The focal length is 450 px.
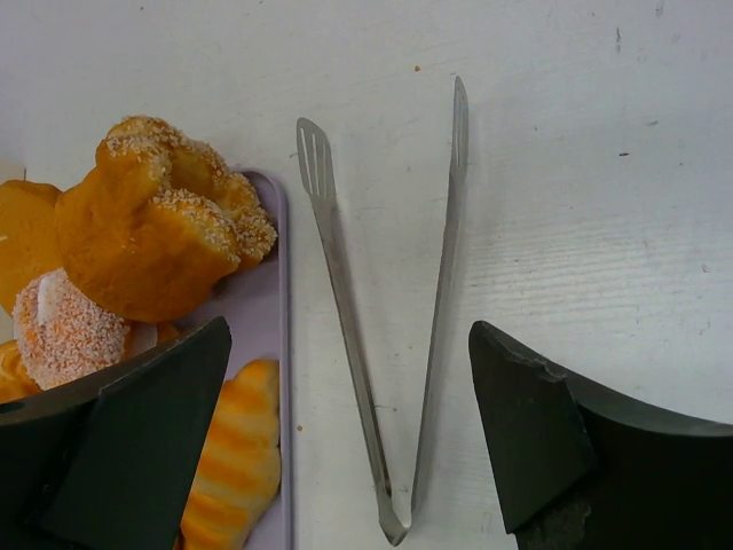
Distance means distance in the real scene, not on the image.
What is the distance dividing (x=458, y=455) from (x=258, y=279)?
7.41 inches

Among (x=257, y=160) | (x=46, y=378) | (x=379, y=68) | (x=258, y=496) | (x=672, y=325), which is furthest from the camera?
(x=257, y=160)

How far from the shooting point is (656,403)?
228 mm

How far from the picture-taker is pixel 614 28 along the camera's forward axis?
0.258 meters

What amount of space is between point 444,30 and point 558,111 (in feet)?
0.328

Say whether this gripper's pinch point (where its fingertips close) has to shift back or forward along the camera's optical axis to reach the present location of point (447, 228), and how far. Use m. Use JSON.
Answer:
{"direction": "forward", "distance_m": 0.137}

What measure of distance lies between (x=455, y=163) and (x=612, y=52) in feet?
0.352

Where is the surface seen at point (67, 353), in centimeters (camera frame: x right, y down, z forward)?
(-17.4, 4.2, 25.8)

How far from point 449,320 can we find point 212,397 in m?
0.174

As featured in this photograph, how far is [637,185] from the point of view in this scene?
244 mm

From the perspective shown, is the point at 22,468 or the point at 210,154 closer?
the point at 22,468

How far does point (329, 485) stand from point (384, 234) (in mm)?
173

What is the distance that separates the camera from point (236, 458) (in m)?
0.281

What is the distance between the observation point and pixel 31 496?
63 mm

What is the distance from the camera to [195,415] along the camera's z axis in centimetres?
12.2

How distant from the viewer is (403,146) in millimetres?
306

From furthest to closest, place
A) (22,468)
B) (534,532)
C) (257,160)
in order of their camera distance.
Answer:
(257,160)
(534,532)
(22,468)

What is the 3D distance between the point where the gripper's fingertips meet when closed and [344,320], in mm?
160

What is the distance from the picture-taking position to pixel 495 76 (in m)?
0.285

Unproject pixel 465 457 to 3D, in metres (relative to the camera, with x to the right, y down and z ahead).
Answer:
(0.059, 0.105, 0.266)

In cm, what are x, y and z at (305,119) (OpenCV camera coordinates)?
(-4.7, -12.4, 34.3)

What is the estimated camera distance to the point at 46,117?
490 millimetres

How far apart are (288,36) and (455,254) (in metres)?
0.231

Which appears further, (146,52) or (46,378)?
(146,52)

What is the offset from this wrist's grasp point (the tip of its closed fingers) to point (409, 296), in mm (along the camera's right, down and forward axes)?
(34, -7, 142)

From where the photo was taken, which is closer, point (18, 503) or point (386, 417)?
point (18, 503)

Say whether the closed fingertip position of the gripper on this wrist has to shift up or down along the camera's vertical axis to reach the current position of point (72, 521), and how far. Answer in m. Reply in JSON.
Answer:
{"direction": "down", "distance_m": 0.023}
